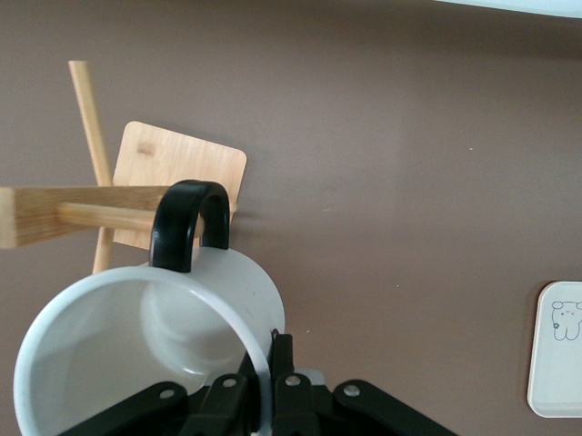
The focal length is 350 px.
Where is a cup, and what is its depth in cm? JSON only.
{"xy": [178, 320], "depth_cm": 20.2}
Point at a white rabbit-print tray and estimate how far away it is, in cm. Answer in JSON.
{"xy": [555, 390], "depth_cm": 55.1}
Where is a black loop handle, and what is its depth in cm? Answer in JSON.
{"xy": [188, 199], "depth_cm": 14.0}
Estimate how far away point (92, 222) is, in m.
0.166
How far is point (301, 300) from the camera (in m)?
0.502
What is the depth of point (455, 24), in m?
0.486
